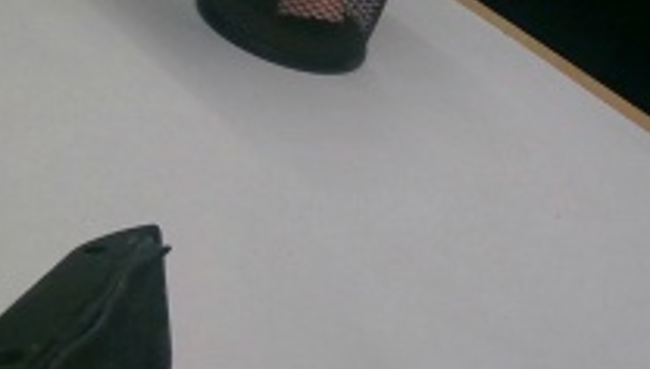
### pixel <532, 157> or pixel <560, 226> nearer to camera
pixel <560, 226>

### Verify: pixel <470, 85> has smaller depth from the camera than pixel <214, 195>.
no

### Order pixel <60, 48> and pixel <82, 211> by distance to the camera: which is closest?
pixel <82, 211>

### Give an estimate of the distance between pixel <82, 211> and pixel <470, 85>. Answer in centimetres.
roughly 22.8 cm

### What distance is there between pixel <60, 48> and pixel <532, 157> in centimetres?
roughly 20.5 cm

